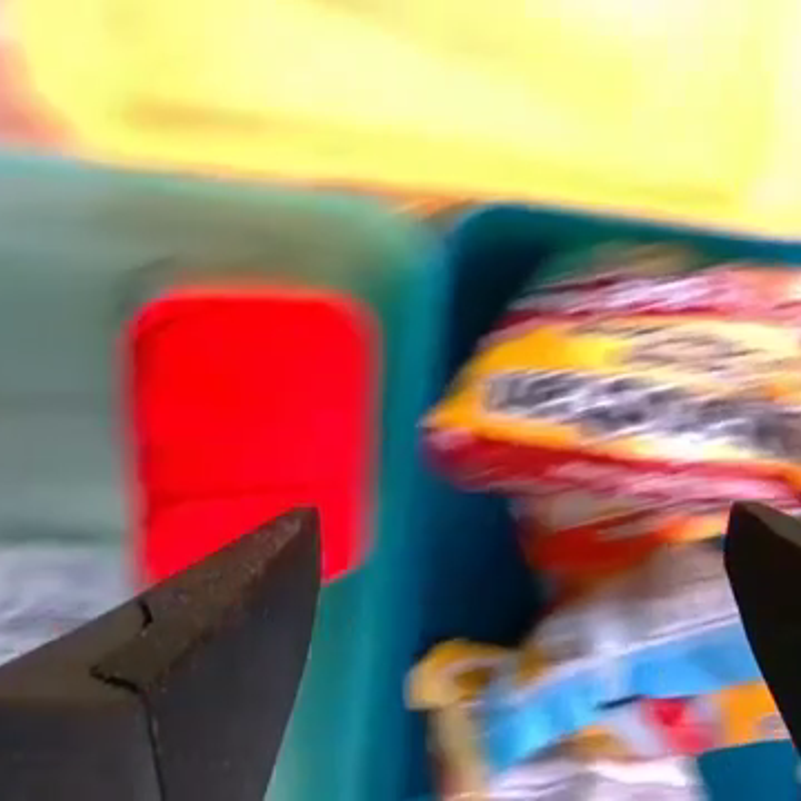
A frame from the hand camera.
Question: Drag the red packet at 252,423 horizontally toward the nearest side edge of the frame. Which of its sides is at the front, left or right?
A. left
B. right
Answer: A. left

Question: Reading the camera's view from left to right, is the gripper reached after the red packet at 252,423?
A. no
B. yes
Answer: B. yes

